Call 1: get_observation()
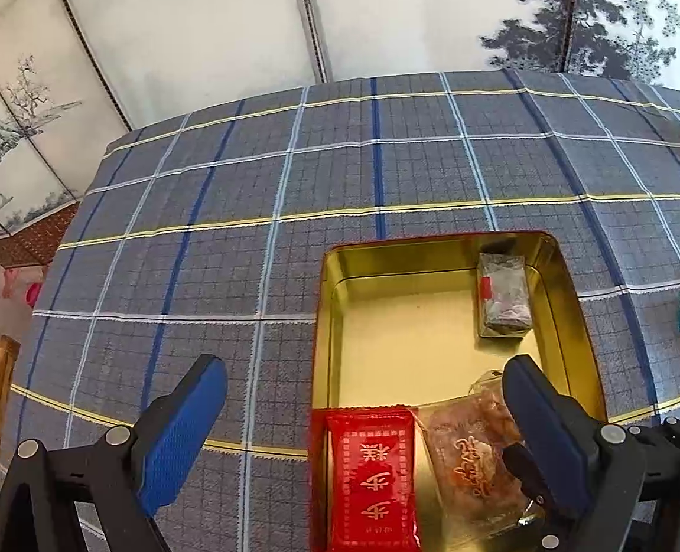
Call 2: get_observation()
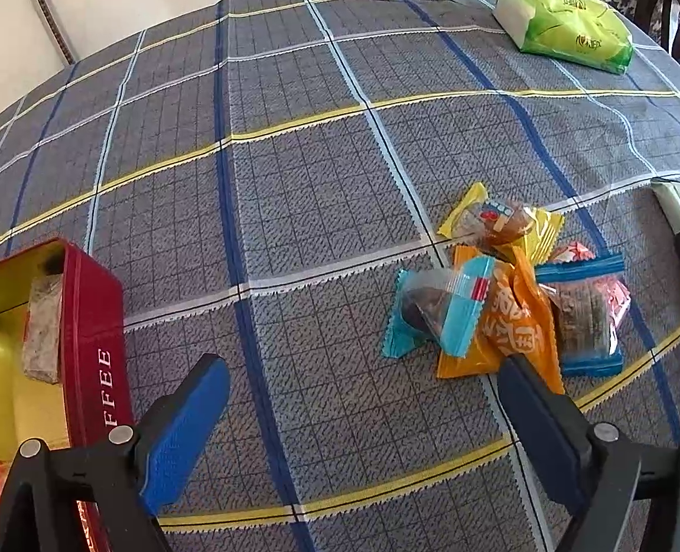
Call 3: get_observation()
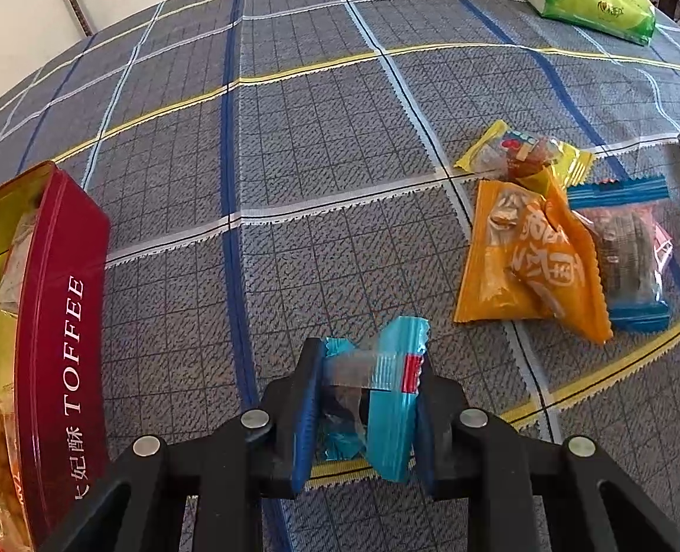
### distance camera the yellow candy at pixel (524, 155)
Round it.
0.13 metres

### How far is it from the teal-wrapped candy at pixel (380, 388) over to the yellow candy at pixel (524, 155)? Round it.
0.11 metres

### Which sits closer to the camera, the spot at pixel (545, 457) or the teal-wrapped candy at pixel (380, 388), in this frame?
The spot at pixel (545, 457)

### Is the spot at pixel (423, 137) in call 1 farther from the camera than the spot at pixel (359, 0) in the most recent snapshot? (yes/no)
Yes

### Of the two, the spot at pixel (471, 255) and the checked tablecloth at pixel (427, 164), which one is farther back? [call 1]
The checked tablecloth at pixel (427, 164)

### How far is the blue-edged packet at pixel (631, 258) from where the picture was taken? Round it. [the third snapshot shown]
0.09 metres

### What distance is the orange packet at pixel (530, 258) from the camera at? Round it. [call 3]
0.11 metres

